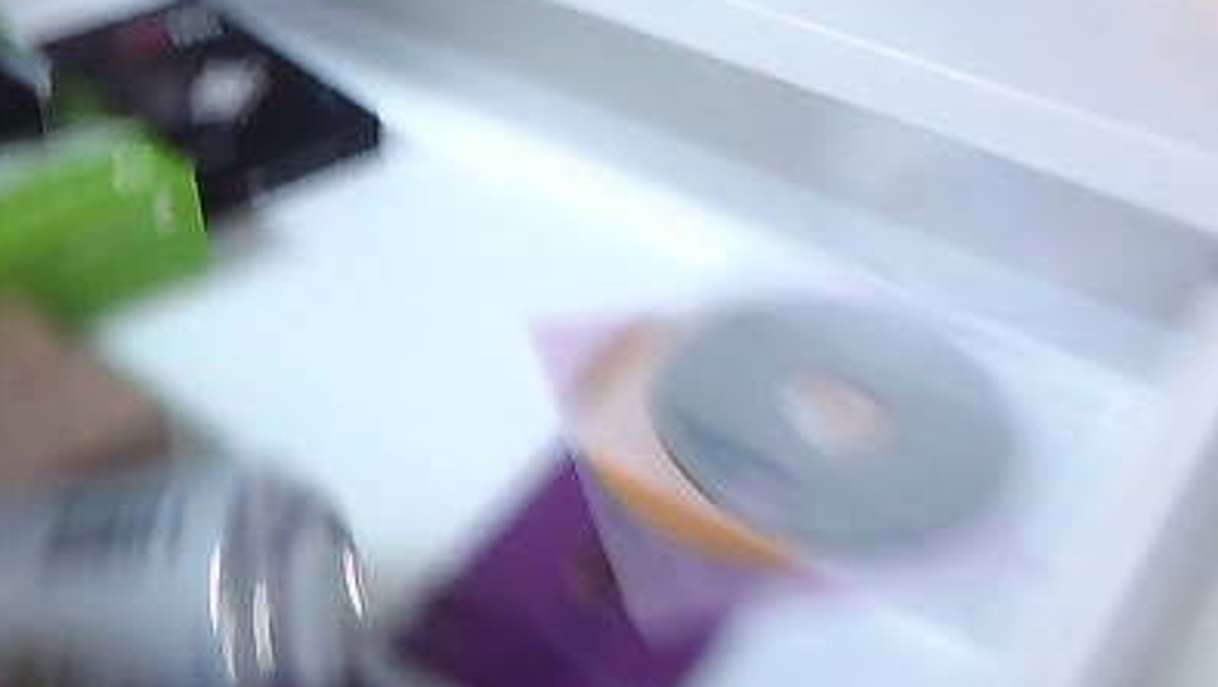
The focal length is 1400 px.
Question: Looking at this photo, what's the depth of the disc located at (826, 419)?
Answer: 0.462 m

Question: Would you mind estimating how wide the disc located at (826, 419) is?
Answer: 0.115 m

